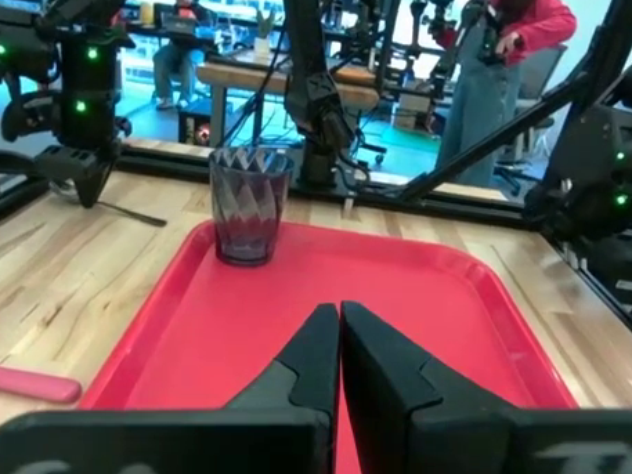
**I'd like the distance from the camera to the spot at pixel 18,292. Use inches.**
15.5 inches

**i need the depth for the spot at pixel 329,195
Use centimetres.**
69.4 centimetres

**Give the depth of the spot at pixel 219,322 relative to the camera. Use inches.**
15.8 inches

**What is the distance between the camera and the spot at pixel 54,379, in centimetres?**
30.8 centimetres

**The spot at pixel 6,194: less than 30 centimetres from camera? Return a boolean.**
false

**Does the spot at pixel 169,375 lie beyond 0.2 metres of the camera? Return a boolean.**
true

